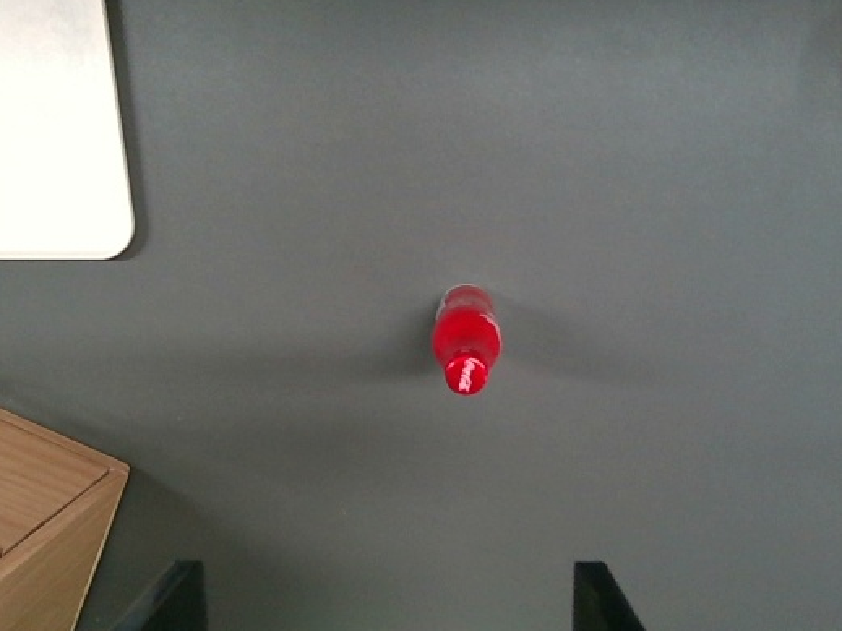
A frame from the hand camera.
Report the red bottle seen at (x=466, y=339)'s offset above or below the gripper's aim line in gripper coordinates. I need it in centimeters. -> Move 3.1 centimeters up.
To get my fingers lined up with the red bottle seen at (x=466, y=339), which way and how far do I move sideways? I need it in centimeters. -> It's 3.9 centimeters to the right.
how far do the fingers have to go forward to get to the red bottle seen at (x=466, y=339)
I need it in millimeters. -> That'd be 284 millimeters.
